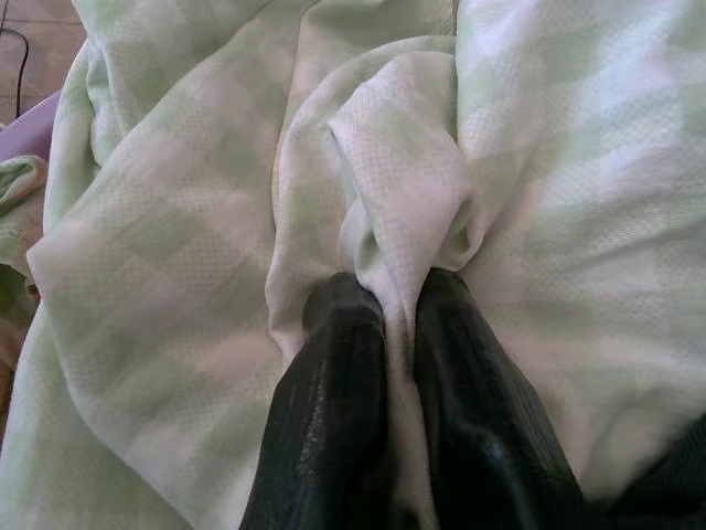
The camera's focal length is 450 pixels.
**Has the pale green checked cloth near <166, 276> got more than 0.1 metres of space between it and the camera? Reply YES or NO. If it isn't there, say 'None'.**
NO

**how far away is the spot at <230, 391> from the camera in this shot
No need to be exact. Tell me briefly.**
0.08 metres, roughly.

